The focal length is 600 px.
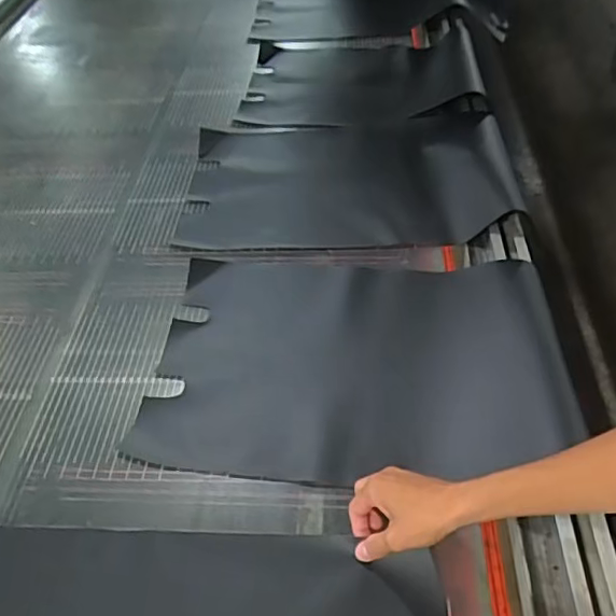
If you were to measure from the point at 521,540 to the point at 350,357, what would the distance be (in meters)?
0.277

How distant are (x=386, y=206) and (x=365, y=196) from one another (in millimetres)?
39

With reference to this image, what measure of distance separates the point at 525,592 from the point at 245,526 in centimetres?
29.0

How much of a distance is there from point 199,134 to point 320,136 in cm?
23.0

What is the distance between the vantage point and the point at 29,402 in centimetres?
77.6

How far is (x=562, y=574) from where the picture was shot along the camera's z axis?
0.591 meters

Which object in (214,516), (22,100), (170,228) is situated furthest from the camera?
(22,100)

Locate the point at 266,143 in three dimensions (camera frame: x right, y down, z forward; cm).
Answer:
(-8.0, -31.6, 115.2)

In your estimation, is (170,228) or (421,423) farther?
(170,228)

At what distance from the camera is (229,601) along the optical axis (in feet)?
1.854

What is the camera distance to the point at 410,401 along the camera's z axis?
0.721 meters

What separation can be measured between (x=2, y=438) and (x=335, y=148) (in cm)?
72.1

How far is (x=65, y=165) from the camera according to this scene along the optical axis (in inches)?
44.10

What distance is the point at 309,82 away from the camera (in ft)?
4.191

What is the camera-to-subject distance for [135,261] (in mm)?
944

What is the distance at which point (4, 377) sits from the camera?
0.804 m

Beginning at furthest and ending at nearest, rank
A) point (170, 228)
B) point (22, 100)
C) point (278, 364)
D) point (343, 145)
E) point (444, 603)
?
1. point (22, 100)
2. point (343, 145)
3. point (170, 228)
4. point (278, 364)
5. point (444, 603)

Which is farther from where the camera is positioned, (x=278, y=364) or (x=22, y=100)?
(x=22, y=100)

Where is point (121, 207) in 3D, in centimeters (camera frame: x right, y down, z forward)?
(-32.2, -17.4, 103.4)

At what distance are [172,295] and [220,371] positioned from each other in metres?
0.167

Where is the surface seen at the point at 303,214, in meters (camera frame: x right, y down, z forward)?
(-0.008, -0.159, 1.020)

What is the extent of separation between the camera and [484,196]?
3.331ft
